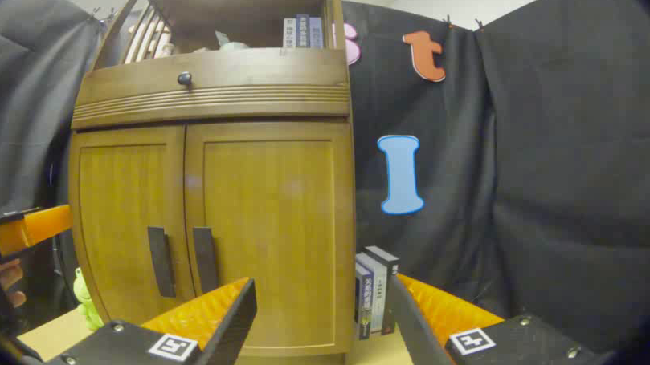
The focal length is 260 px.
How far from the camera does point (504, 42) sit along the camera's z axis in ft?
2.693

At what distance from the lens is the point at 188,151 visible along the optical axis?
0.395 meters

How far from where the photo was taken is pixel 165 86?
0.379 meters

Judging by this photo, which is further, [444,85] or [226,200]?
[444,85]

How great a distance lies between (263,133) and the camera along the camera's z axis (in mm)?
414

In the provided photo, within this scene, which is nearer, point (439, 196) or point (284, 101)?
point (284, 101)

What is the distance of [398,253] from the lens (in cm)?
87.8

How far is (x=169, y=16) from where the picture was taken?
2.017ft

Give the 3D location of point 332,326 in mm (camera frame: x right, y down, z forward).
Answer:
(16, 321, 430)

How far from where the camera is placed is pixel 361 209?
87.8cm

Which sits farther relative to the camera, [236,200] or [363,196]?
[363,196]

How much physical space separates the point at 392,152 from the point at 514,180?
0.517 meters

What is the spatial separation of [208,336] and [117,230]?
441 mm

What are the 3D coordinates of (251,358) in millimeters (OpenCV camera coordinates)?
(-178, 503, 478)

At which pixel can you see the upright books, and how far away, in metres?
[375,300], 0.629 metres

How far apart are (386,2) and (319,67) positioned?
273.3cm

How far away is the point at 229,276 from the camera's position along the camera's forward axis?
1.303 ft

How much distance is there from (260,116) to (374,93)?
0.610m
